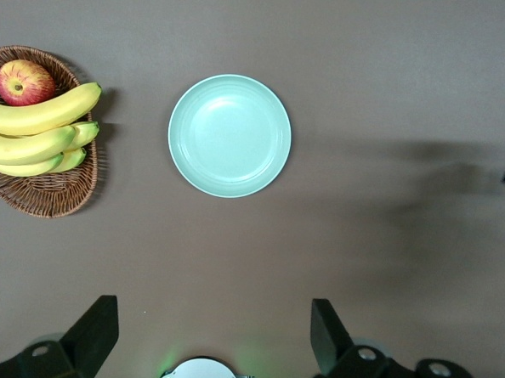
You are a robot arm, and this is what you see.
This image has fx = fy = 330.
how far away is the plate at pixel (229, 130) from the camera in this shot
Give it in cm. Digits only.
54.9
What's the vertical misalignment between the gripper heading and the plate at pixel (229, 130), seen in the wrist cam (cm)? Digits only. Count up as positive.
13.2
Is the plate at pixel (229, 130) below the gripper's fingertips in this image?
no
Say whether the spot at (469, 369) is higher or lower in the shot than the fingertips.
lower
